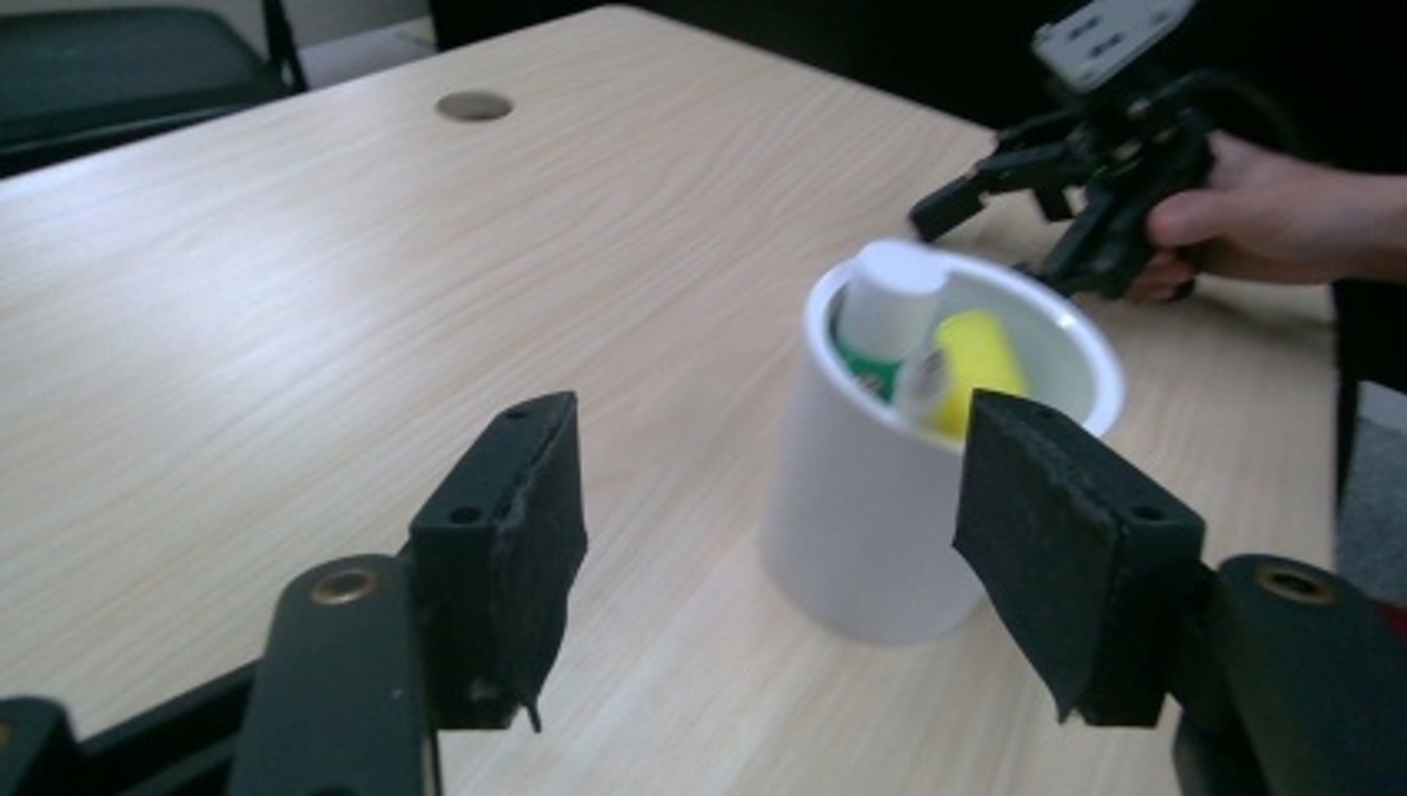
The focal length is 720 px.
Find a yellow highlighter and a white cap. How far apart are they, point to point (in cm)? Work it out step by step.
Yellow highlighter: at (970, 336), depth ≈ 21.1 cm
White cap: at (887, 320), depth ≈ 20.0 cm
Gap in the image plane ≈ 2.7 cm
Depth gap = 21.1 - 20.0 = 1.1 cm
Straight-line distance = √(gap in the image plane² + depth gap²) = √(2.7² + 1.1²) = 2.9 cm
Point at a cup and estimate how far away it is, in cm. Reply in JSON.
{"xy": [861, 558], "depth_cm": 20.7}
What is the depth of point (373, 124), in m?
0.45
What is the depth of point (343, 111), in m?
0.45
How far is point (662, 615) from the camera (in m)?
0.23
